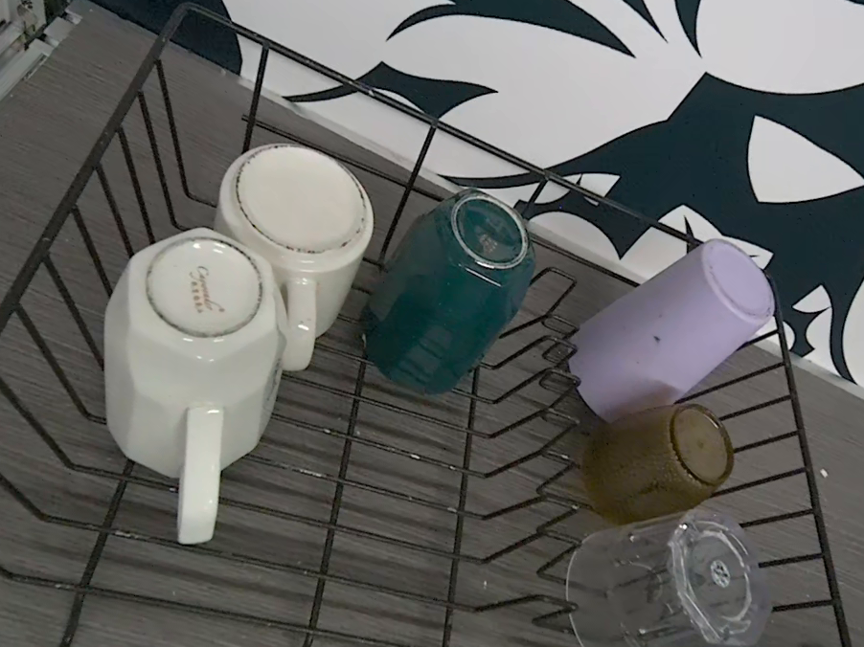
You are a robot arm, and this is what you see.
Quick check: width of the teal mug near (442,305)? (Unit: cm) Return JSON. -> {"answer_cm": 7.4}
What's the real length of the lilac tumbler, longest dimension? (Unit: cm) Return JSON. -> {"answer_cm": 14.2}
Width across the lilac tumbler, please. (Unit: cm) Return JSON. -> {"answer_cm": 7.1}
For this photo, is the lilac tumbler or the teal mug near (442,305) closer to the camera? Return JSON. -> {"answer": "teal mug"}
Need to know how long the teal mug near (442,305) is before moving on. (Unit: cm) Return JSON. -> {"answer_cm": 12.5}
